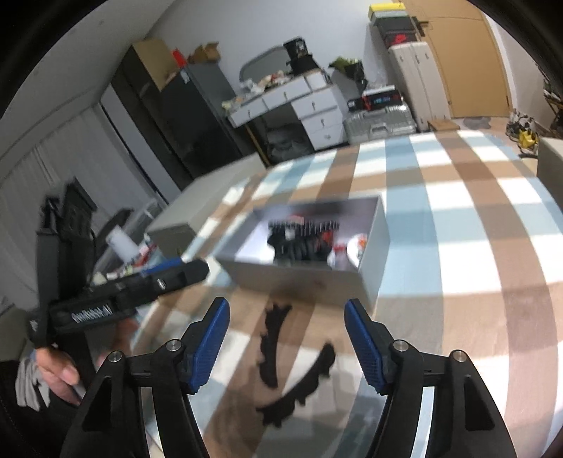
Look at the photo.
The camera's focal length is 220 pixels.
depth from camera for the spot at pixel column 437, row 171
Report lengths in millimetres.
approx. 278 millimetres

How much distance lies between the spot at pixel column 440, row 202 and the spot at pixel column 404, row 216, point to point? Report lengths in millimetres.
approx. 60 millimetres

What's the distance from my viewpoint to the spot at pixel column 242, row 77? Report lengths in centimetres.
approx. 167.6 centimetres

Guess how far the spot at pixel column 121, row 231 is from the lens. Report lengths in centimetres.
approx. 101.9 centimetres

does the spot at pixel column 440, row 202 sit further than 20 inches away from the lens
no

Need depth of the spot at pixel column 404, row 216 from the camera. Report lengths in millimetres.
approx. 247 millimetres

